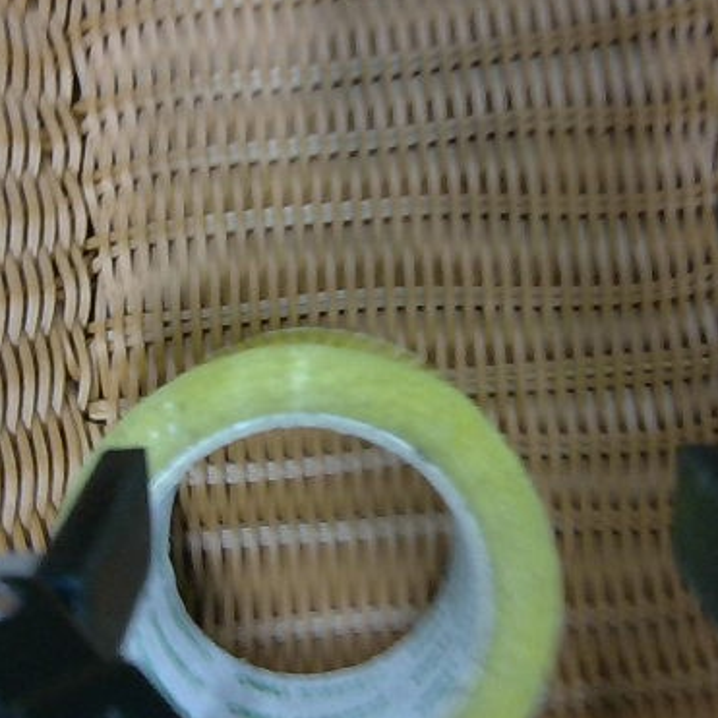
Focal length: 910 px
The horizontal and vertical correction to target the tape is 1.7 cm to the right and 6.3 cm down.
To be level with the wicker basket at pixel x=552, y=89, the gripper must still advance 10.5 cm.
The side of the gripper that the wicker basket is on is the right.
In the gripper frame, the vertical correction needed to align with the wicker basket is 6.3 cm up.
